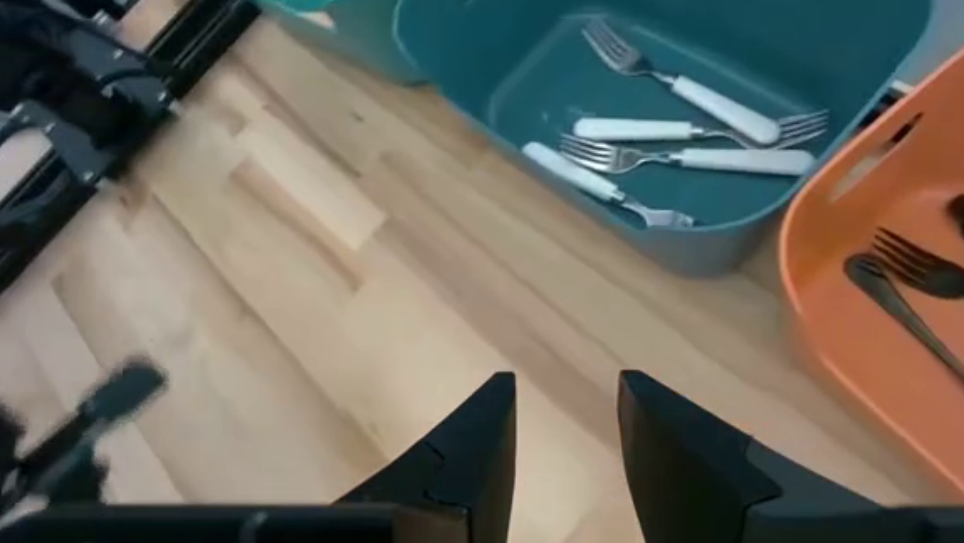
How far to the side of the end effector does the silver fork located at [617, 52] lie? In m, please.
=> That's 0.065m to the right.
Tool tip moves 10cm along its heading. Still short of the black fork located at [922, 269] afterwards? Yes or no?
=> yes
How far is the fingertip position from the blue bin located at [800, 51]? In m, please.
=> I'd put it at 0.342m.
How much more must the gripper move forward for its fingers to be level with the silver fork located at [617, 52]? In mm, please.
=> 374mm more.
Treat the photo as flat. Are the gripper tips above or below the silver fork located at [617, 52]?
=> The gripper tips appear below the silver fork located at [617, 52] in the photo.
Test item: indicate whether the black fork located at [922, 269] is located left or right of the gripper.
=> The answer is right.
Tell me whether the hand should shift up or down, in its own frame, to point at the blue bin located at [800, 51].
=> To aim directly at the blue bin located at [800, 51], the end effector must shift, in its own frame, up.
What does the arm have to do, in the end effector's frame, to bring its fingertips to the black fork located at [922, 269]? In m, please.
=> Go 0.230m to the right, 0.043m down and 0.214m forward.
